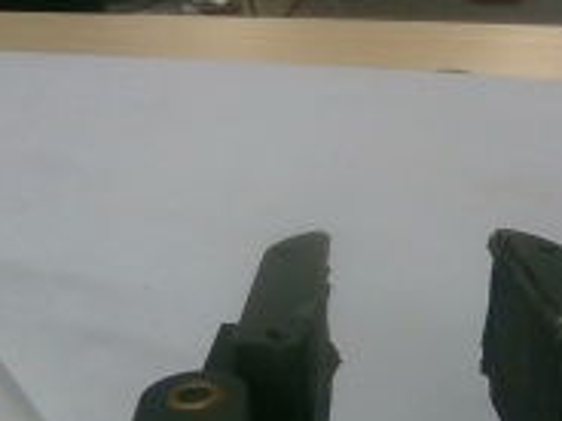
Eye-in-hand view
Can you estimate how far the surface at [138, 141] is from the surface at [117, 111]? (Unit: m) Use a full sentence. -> The vector from the surface at [117, 111] to the surface at [138, 141] has a length of 0.038 metres.
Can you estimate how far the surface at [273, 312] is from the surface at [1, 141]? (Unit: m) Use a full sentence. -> The vector from the surface at [1, 141] to the surface at [273, 312] has a length of 0.345 metres.
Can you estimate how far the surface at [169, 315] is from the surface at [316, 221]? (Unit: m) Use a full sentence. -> The vector from the surface at [316, 221] to the surface at [169, 315] has a length of 0.072 metres.
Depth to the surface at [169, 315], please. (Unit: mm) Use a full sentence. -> The surface at [169, 315] appears at a camera distance of 262 millimetres.
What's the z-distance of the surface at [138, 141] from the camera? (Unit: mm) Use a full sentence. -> Seen from the camera, the surface at [138, 141] lies at a depth of 359 millimetres.
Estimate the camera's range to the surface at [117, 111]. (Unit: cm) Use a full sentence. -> The surface at [117, 111] sits 38.7 centimetres from the camera.
